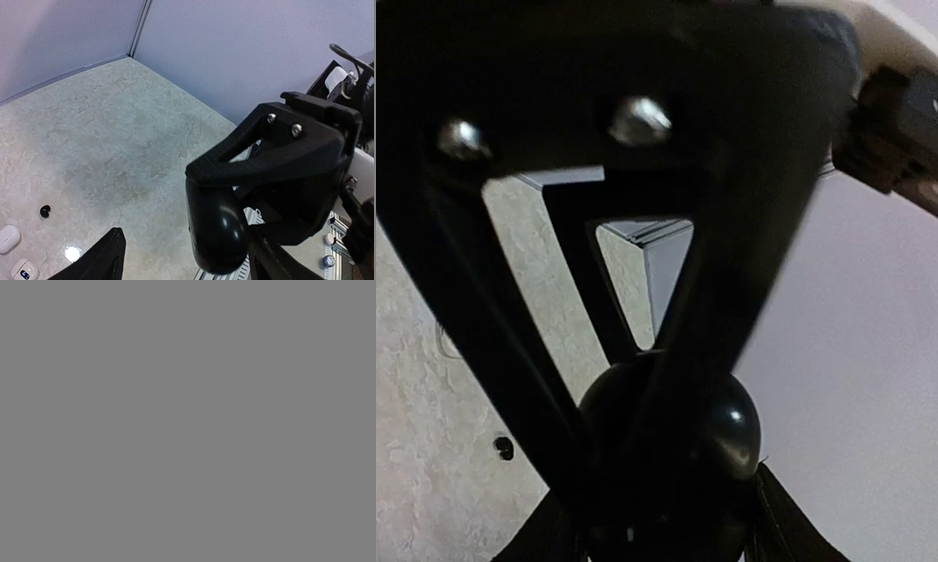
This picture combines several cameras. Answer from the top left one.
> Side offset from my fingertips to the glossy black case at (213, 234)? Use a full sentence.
Taken left-right from the claw, the glossy black case at (213, 234) is located 1.3 cm to the right.
